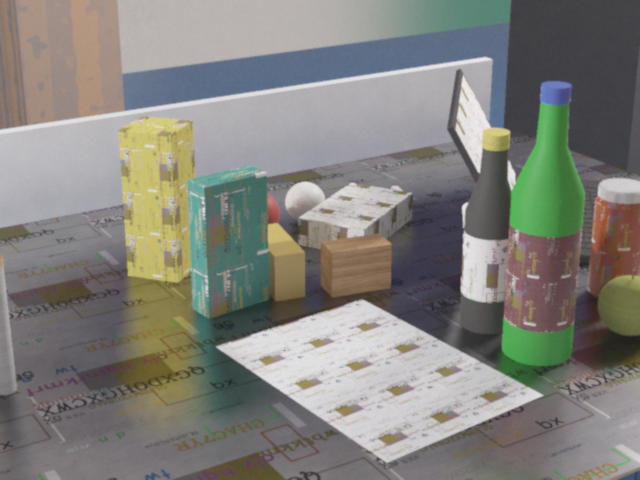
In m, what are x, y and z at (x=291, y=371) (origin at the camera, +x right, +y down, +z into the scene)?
(-0.031, 0.141, 1.254)

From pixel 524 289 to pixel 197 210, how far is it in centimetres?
37.9

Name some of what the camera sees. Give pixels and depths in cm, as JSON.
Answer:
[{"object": "jar", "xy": [615, 233], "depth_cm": 138.0}]

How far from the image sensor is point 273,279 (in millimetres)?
1417

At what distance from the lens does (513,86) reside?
12.130 ft

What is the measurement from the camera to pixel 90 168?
70.53 inches

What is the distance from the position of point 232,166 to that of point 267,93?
13.2 centimetres

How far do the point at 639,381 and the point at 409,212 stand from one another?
519 mm

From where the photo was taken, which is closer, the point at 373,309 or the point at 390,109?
the point at 373,309

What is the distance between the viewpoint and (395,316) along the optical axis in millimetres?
1382

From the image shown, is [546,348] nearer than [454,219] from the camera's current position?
Yes

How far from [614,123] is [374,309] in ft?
7.016

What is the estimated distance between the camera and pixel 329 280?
4.703 ft

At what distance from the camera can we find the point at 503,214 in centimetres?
128.8

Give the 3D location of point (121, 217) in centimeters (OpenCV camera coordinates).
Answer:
(-28.7, -3.2, 169.1)

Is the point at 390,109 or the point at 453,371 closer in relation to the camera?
the point at 453,371

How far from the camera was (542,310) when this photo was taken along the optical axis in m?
1.242

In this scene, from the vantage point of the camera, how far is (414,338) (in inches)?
52.26
